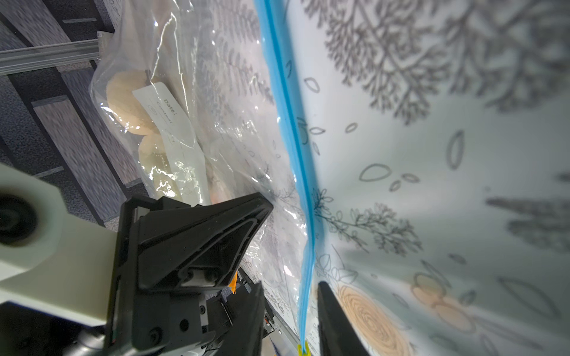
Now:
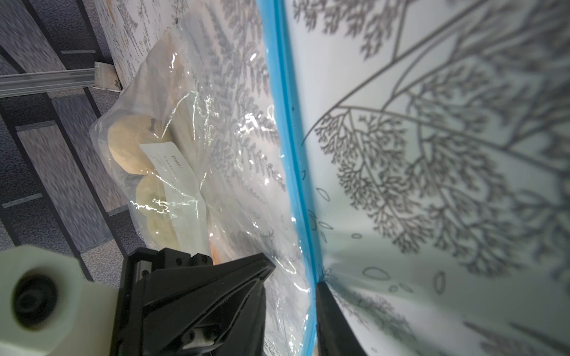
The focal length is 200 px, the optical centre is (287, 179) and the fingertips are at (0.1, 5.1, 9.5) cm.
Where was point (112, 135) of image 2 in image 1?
[110, 92]
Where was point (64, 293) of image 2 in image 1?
[44, 218]
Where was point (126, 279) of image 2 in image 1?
[124, 224]
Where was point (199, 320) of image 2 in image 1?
[194, 257]
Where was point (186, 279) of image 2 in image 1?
[180, 219]
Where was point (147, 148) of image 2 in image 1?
[140, 95]
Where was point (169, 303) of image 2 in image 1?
[164, 241]
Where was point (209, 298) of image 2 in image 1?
[203, 235]
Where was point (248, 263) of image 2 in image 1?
[243, 202]
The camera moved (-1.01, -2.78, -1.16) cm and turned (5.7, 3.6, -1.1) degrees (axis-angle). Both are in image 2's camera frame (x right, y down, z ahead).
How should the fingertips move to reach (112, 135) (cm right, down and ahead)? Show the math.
In image 1: (110, 92)
Lens distortion: small, but non-square pixels can throw off triangulation
Depth ≈ 23.4 cm
Right of the camera ≈ -20.6 cm
Down from the camera ≈ -4.9 cm
Offset = (right, down, depth) − fingertips = (-20.6, -4.9, 23.4) − (0.1, 5.1, 9.5) = (-20.7, -10.0, 13.9) cm
Between the fingers? no
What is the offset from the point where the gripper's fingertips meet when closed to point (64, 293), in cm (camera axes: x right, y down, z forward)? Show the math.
In image 1: (44, 218)
Lens distortion: small, but non-square pixels can throw off triangulation
Depth ≈ 9.1 cm
Right of the camera ≈ -10.2 cm
Down from the camera ≈ 4.9 cm
Offset = (right, down, depth) − fingertips = (-10.2, 4.9, 9.1) − (0.1, 5.1, 9.5) = (-10.3, -0.2, -0.4) cm
Between the fingers? no
